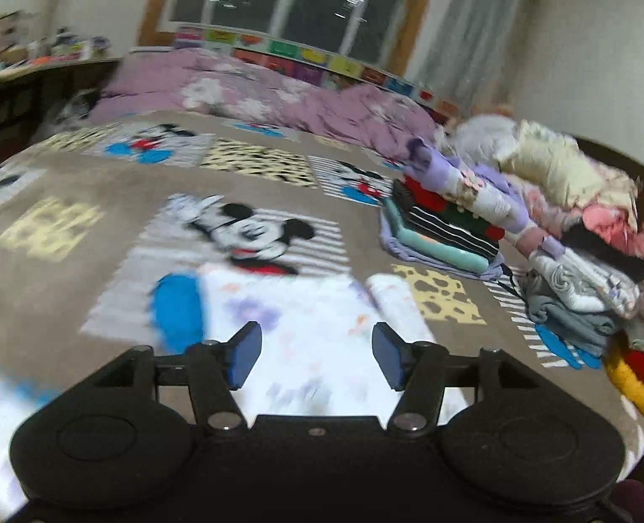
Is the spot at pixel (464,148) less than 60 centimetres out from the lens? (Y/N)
N

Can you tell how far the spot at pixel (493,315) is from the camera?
roughly 47.6 centimetres

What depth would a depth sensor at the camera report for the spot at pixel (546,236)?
roughly 74.6 centimetres

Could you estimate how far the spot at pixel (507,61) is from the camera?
roughly 148.0 centimetres

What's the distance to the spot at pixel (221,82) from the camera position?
roughly 118.8 centimetres

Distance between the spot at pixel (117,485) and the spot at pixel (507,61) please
roughly 234.4 centimetres

